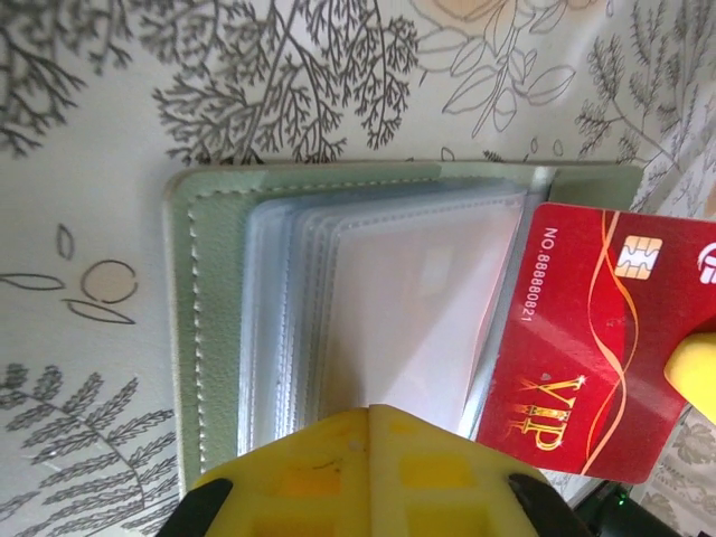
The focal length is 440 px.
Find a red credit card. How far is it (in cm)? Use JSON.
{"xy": [587, 337], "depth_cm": 11.7}
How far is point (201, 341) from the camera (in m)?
0.076
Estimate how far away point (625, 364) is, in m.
0.118
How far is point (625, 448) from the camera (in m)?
0.129
